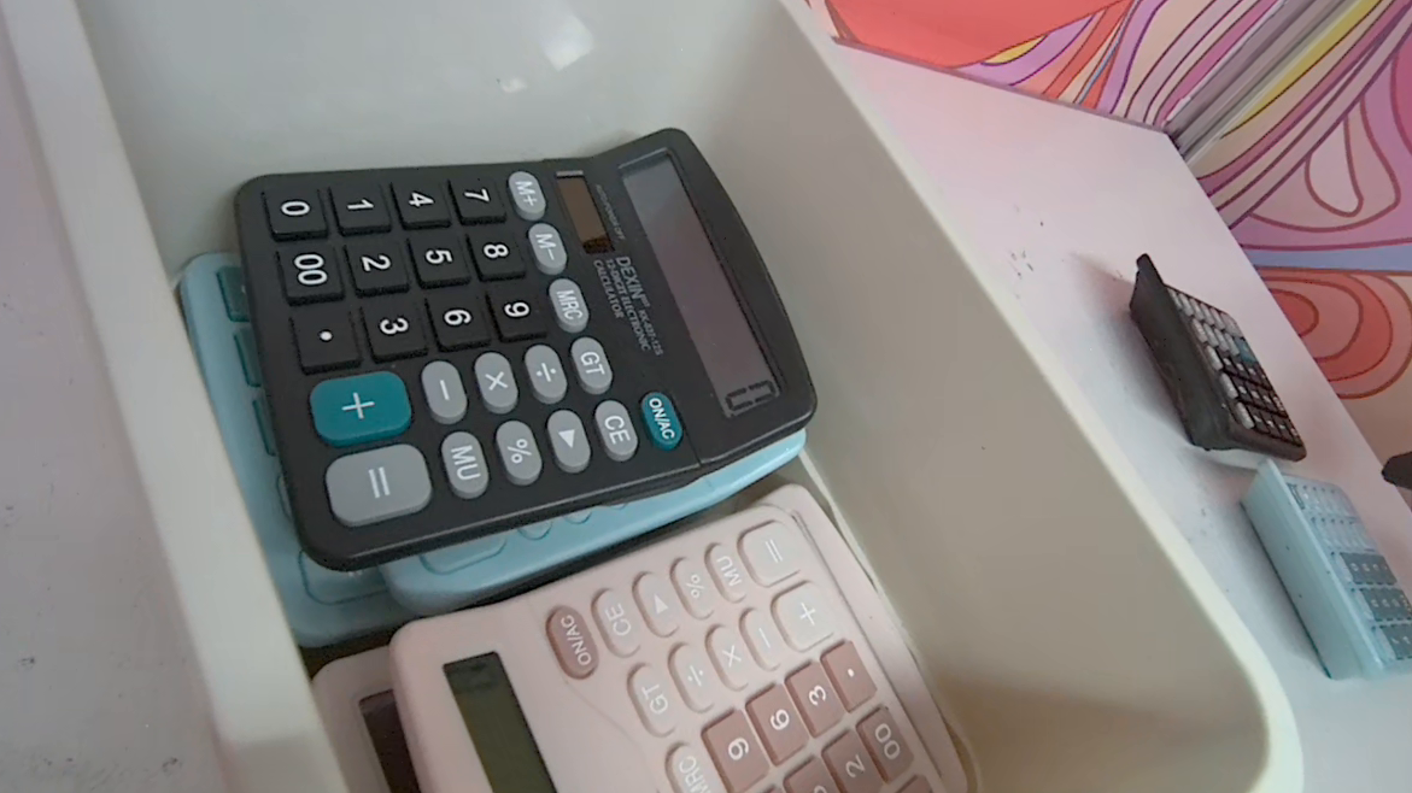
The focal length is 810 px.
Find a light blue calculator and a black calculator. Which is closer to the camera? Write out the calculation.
Light blue calculator: at (337, 601), depth ≈ 20.4 cm
Black calculator: at (529, 351), depth ≈ 23.4 cm
Comparison: 20.4 < 23.4
Closer to the camera: light blue calculator
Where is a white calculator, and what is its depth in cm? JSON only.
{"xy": [691, 773], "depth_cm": 20.7}
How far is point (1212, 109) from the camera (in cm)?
80.9
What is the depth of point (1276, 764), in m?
0.199
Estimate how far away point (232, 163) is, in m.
0.227
